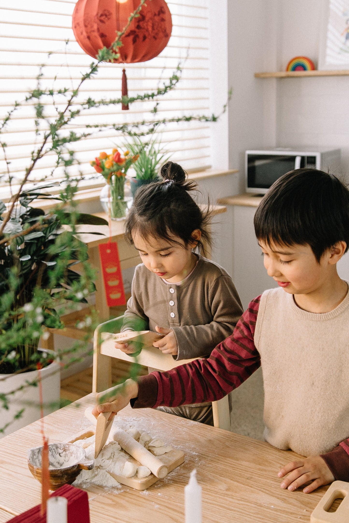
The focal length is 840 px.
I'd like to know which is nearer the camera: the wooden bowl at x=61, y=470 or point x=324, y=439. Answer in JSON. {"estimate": "wooden bowl at x=61, y=470"}
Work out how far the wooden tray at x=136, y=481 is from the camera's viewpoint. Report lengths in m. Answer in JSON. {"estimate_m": 1.389}
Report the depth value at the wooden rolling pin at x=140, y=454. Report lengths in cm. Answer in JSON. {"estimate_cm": 144.1}
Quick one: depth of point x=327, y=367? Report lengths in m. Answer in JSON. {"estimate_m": 1.572}
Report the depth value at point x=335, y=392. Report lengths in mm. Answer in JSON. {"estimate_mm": 1567}
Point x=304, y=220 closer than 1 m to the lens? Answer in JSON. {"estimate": false}
